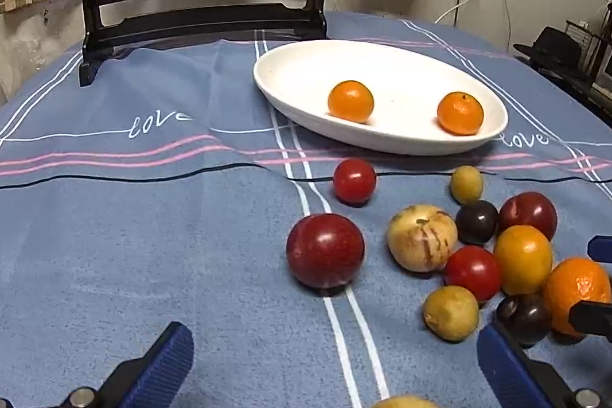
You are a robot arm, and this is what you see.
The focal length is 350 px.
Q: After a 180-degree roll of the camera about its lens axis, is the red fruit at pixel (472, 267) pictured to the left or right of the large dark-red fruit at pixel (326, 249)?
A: left
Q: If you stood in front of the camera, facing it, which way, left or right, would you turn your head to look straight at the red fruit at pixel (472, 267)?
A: left
